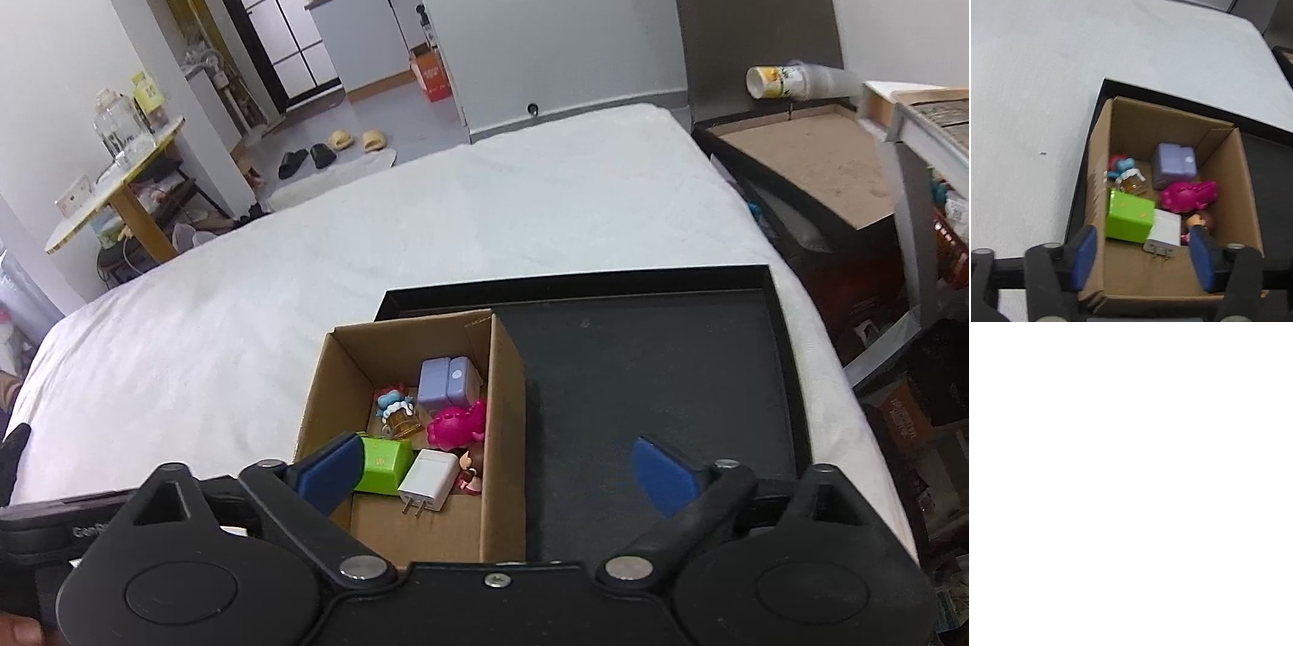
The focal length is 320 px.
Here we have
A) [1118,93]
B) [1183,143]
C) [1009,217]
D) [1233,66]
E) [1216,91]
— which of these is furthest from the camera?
[1233,66]

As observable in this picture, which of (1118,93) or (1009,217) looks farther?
(1118,93)

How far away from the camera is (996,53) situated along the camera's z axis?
0.485 meters

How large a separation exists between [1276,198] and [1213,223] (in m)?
0.160

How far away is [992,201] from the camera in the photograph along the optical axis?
13.37 inches

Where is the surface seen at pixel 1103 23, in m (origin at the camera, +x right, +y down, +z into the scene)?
(-0.060, -0.283, 0.611)

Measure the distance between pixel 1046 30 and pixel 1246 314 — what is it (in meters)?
0.597

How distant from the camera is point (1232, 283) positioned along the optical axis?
7.7 centimetres

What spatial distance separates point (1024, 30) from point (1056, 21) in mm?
72

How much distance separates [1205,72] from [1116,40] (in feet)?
0.605

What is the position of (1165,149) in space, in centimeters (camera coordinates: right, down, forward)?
(4.0, -1.3, 38.1)

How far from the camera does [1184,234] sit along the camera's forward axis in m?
0.363

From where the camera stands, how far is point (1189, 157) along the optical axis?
0.384 metres

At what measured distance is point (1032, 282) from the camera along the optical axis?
0.078 m

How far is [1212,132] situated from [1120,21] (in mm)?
386

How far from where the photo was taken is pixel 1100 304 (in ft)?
0.819

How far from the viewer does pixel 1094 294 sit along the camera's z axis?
24.0 centimetres

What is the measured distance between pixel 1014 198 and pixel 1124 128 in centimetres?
15.2

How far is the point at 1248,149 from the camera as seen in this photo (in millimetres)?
492

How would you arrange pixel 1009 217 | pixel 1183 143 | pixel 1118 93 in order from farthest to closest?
pixel 1118 93
pixel 1183 143
pixel 1009 217

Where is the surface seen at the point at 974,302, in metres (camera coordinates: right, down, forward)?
(-0.038, 0.033, 0.063)

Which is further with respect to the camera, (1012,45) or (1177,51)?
(1177,51)

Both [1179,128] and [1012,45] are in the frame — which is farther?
[1012,45]
